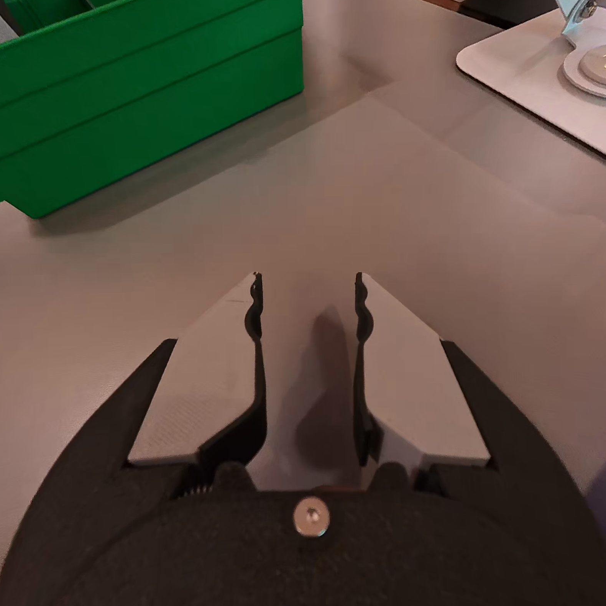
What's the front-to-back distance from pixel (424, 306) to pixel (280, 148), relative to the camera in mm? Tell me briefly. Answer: Depth-wise, pixel (280, 148) exceeds pixel (424, 306) by 87mm.
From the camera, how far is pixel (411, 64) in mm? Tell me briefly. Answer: In camera coordinates, pixel (411, 64) has a depth of 301mm.
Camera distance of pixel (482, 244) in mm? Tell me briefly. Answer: In this image, the depth of pixel (482, 244) is roughly 193mm.
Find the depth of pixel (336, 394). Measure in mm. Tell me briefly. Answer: Pixel (336, 394) sits 162mm from the camera.
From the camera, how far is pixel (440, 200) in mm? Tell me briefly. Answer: Pixel (440, 200) is at a depth of 215mm.
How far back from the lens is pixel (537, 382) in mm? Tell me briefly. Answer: Pixel (537, 382) lies at roughly 151mm from the camera.
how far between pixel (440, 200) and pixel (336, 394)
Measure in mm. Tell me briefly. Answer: As the crow flies, pixel (440, 200) to pixel (336, 394) is 154mm.
